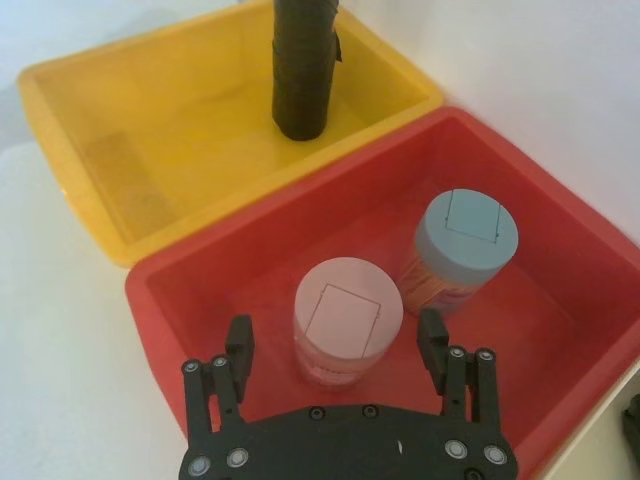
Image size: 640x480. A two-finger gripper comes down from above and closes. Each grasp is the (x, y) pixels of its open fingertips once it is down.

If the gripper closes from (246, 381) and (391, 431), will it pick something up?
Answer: No

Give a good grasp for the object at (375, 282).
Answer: [[277, 305], [409, 349]]

